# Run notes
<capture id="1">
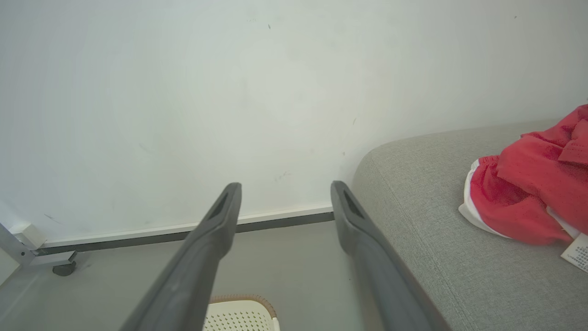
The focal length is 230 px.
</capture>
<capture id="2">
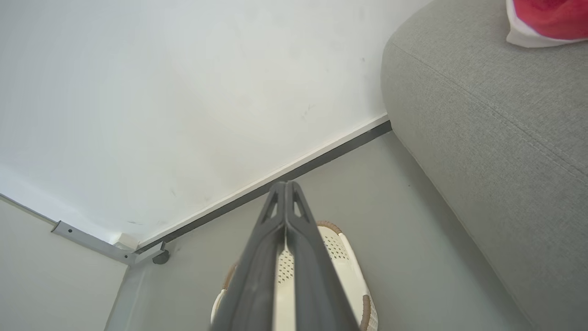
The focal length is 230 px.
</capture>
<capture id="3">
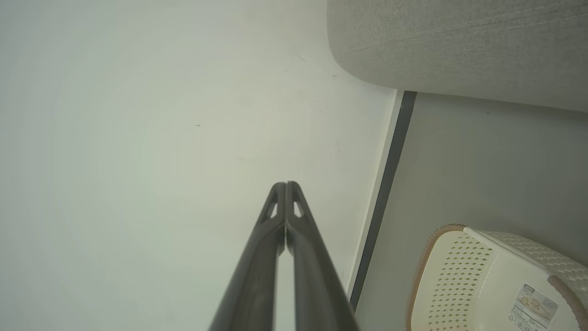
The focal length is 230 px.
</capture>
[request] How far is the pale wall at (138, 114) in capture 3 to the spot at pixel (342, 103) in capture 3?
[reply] 51.8 centimetres
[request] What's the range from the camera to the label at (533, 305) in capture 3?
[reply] 35.0 centimetres
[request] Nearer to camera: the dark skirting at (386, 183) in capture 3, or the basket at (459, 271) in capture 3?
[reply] the basket
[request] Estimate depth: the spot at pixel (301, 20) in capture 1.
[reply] 47.8 centimetres
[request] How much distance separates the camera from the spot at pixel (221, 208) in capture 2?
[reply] 88.9 centimetres
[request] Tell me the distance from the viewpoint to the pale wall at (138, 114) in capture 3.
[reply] 53.2 centimetres
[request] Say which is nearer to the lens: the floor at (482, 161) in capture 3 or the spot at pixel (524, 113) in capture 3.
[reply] the spot at pixel (524, 113) in capture 3
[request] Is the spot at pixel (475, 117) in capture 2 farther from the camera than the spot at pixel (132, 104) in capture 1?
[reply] no
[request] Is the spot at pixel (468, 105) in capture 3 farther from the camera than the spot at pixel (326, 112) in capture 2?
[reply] no
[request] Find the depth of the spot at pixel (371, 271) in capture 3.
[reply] 79.0 centimetres
